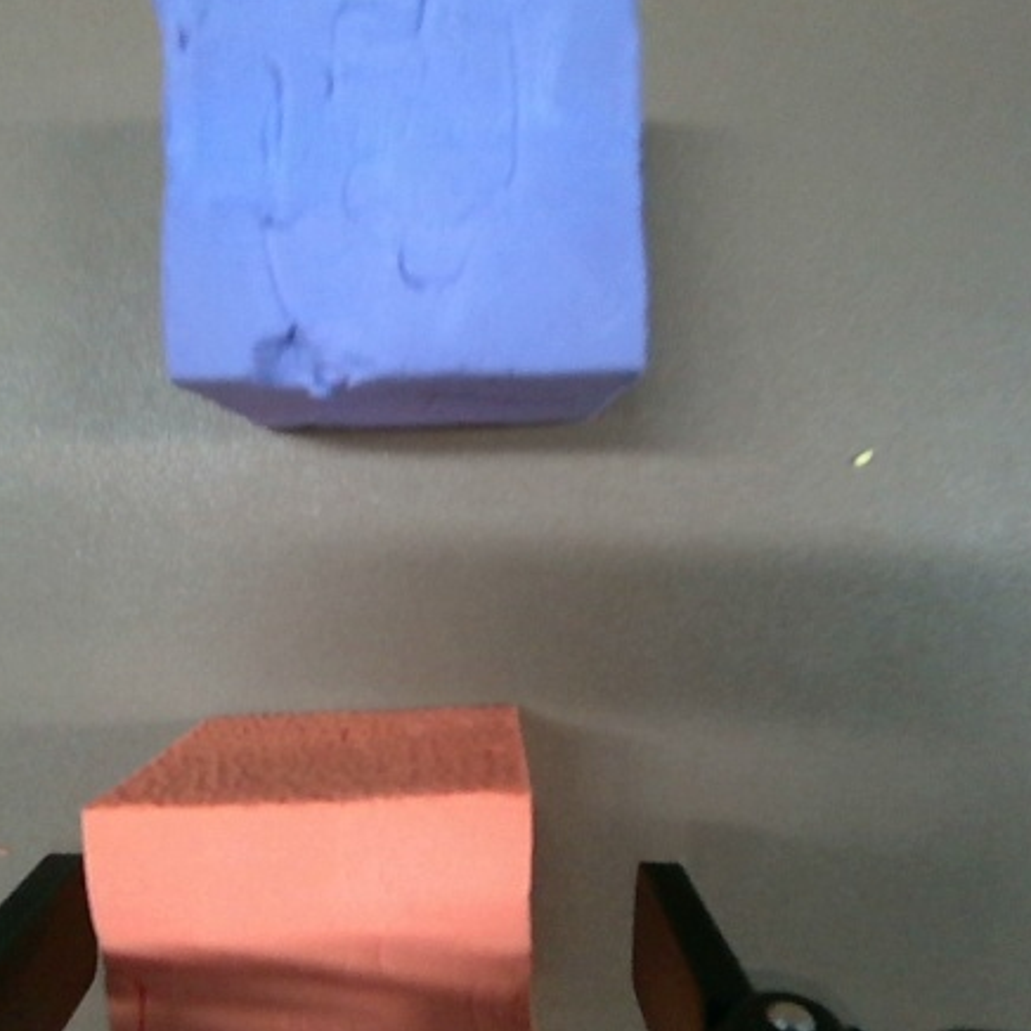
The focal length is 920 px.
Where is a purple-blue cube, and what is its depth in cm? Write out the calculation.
Position in the image: (403, 204)
Opposite edges: (163, 213), (641, 199)
Span in pixels = √((641 − 163)² + (213 − 199)²) = 478 px
Actual span ≈ 6.0 cm
Distance from the camera = focal length × actual span / span in pixels = 920 × 6.0 / 478 = 11.5 cm
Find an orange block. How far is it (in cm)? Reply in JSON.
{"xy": [310, 902], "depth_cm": 12.0}
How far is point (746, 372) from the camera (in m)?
0.17
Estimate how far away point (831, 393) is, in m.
0.17
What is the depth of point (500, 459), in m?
0.17
